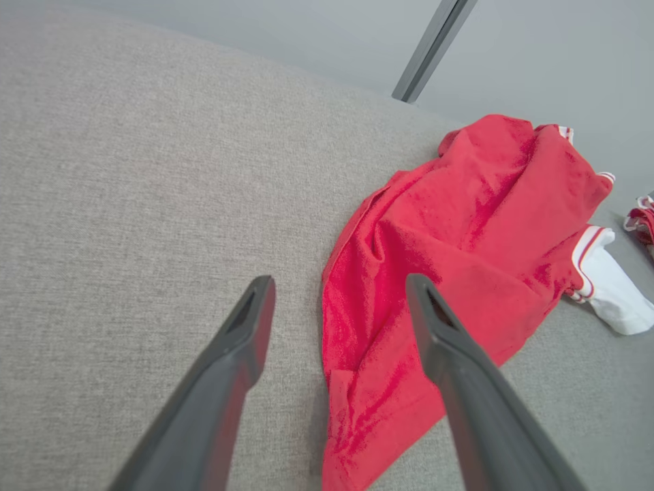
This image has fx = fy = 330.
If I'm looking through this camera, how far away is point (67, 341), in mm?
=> 153 millimeters
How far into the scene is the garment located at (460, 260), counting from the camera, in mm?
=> 205 millimeters
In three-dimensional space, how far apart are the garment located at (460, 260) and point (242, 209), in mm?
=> 143 millimeters
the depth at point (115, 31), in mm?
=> 311 millimeters
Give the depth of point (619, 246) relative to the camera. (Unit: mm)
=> 392 millimeters
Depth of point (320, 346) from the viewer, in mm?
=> 187 millimeters
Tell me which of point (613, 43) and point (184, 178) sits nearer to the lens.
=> Point (184, 178)
